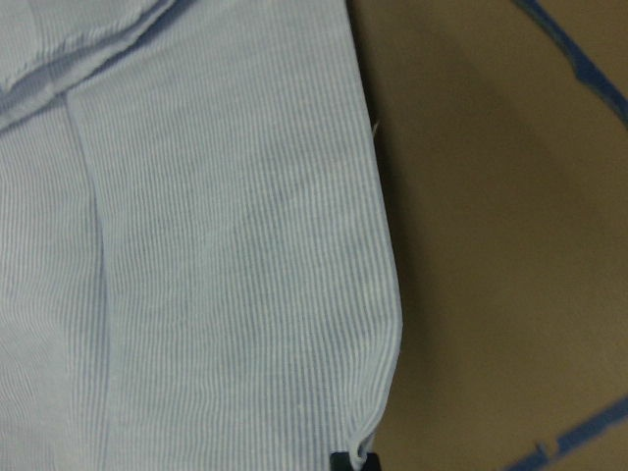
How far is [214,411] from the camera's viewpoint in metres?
0.21

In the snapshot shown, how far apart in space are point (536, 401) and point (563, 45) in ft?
0.55

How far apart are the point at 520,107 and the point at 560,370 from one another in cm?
12.6

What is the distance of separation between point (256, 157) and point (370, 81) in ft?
0.21

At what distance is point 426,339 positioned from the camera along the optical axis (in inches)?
8.95

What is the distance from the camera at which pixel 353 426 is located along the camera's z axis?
0.582 ft

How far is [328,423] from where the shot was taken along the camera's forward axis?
0.616 feet

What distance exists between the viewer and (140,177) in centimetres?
24.3

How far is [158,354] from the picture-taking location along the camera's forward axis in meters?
0.24

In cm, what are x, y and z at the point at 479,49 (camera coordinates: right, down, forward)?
(7.5, -8.4, 20.6)

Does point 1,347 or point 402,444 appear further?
point 1,347

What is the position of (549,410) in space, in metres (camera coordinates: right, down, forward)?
(0.114, 0.086, 0.220)

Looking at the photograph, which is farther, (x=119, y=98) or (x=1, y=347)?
(x=1, y=347)

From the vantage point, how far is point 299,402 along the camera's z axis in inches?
7.60

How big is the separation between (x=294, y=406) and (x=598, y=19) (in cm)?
21.3

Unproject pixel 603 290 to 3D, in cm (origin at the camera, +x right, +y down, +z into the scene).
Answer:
(13.4, 2.6, 21.0)

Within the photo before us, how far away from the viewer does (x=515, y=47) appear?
20.3 cm

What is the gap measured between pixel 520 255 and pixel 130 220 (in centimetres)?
20.0

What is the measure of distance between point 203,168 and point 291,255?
68 mm

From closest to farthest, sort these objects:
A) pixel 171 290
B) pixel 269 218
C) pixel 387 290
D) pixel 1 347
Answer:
pixel 387 290 → pixel 269 218 → pixel 171 290 → pixel 1 347

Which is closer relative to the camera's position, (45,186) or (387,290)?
(387,290)

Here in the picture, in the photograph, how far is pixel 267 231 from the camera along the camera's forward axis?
0.22 m

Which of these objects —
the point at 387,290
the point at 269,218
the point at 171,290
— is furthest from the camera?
the point at 171,290
